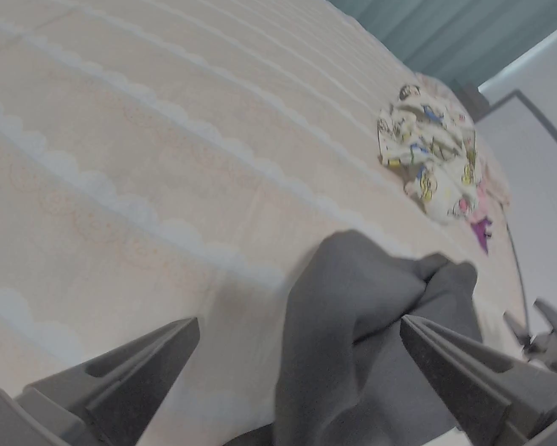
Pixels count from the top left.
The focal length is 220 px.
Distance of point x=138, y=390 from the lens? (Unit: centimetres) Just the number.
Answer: 5.6
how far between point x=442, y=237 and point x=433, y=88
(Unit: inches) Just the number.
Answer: 40.3
